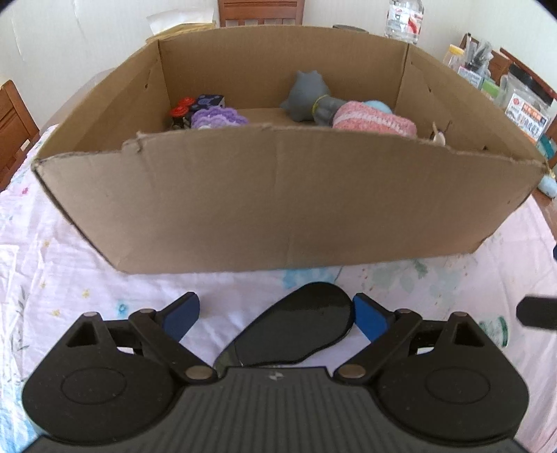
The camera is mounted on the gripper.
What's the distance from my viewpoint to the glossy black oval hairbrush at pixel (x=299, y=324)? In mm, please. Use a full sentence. The z-distance from the camera to the glossy black oval hairbrush at pixel (x=299, y=324) is 139 mm.
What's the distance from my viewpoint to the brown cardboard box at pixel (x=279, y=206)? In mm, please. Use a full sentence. The z-distance from the camera to the brown cardboard box at pixel (x=279, y=206) is 107 mm.
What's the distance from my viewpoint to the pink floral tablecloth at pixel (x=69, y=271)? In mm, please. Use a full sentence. The z-distance from the camera to the pink floral tablecloth at pixel (x=69, y=271) is 157 mm.
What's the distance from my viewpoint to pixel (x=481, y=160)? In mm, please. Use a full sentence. The z-distance from the camera to pixel (x=481, y=160) is 84 mm.
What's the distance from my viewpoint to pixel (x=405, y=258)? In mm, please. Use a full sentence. The z-distance from the camera to pixel (x=405, y=258) is 165 mm.
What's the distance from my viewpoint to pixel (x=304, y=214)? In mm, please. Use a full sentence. The z-distance from the camera to pixel (x=304, y=214) is 113 mm.
